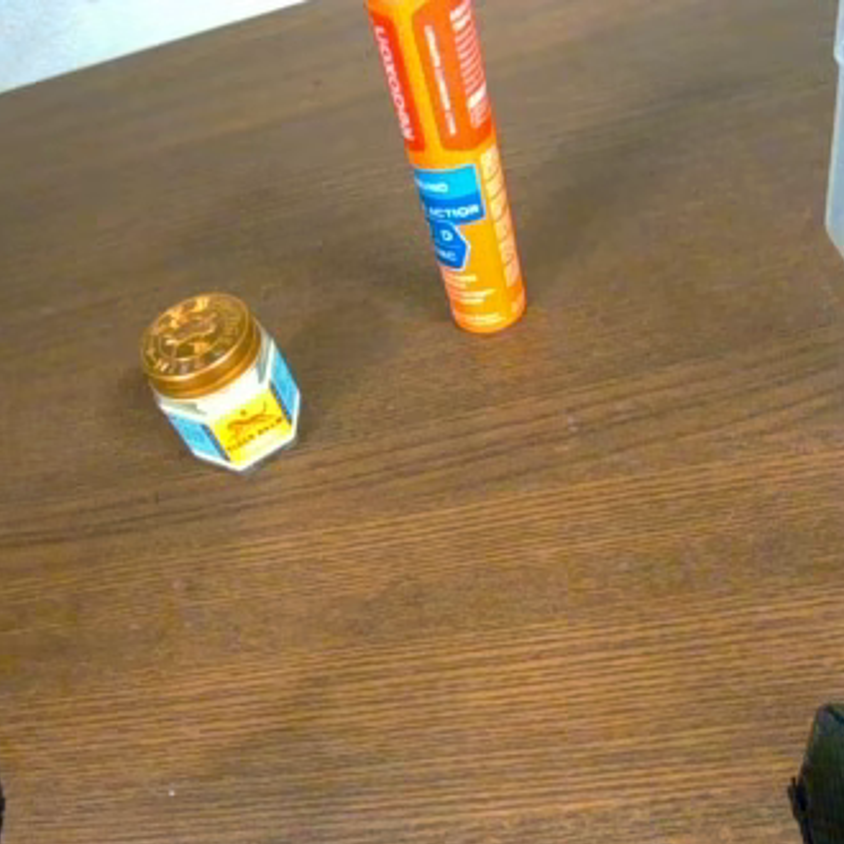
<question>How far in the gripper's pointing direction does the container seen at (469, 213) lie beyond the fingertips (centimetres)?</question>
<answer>About 20.4 cm, forward only.</answer>
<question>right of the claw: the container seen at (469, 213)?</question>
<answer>yep</answer>
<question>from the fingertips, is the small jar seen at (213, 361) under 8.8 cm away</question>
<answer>nope</answer>
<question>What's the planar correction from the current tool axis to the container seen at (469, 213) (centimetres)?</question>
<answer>It's 2.0 cm to the right and 2.7 cm up in the gripper's frame.</answer>
